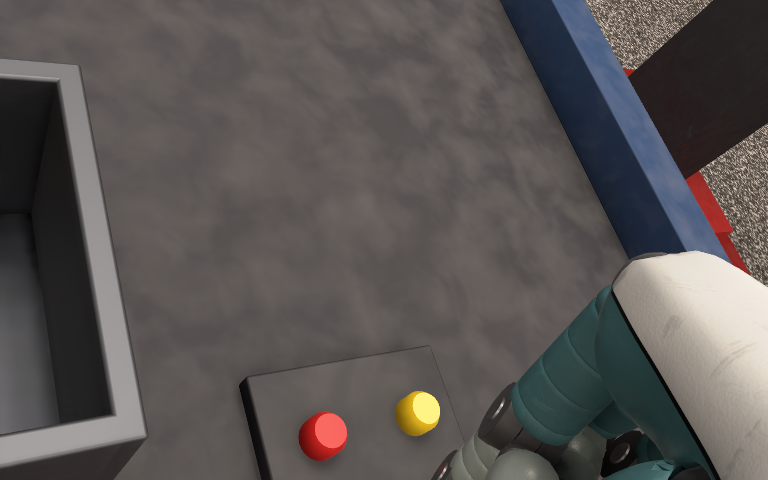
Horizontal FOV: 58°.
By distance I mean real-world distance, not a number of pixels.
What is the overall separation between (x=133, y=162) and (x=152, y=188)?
0.023 metres

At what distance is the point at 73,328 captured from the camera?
0.311 meters

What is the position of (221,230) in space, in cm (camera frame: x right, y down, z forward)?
(-11.1, -0.6, 47.2)

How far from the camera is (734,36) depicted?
1.708 meters

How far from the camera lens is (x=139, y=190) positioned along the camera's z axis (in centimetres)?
45.7

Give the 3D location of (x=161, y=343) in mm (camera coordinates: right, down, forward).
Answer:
(-133, 62, 414)

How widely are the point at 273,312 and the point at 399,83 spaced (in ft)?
0.922

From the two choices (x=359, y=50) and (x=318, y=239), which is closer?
(x=318, y=239)

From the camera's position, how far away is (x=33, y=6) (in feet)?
1.603

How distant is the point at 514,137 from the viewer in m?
0.690

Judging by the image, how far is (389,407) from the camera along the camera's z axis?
1.472ft

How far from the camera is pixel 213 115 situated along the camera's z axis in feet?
1.701

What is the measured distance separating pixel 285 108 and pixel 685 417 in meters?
0.495

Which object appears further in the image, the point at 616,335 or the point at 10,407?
the point at 10,407

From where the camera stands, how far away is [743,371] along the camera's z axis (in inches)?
3.66

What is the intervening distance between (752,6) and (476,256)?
1.475 m

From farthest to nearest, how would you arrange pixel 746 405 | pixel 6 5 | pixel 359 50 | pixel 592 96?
pixel 592 96 > pixel 359 50 > pixel 6 5 > pixel 746 405

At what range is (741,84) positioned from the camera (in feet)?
5.577

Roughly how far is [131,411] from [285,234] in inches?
9.75

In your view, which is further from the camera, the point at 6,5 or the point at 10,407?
the point at 6,5

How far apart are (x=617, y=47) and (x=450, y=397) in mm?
2644

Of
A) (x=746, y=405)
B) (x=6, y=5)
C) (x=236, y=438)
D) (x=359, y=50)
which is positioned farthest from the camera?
(x=359, y=50)

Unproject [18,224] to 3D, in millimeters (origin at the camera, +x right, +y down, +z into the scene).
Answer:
(-209, -9, 395)
